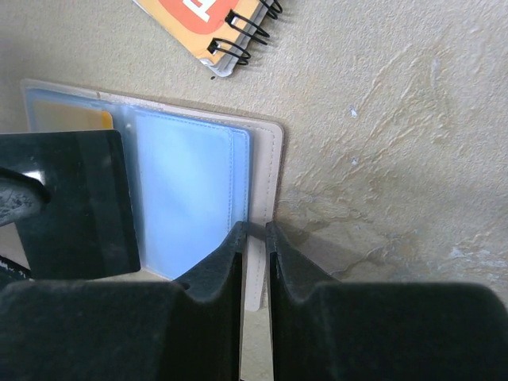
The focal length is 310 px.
Prompt: Question for the scene: gripper goes 110 millimeters ahead in its facing direction — is the orange-gold credit card at pixel (x=53, y=117) still beyond it? Yes or no?
Response: no

Prompt: what sideways move puts the gripper in line with the orange-gold credit card at pixel (x=53, y=117)? Report lengths in mm.
Response: left 116 millimeters

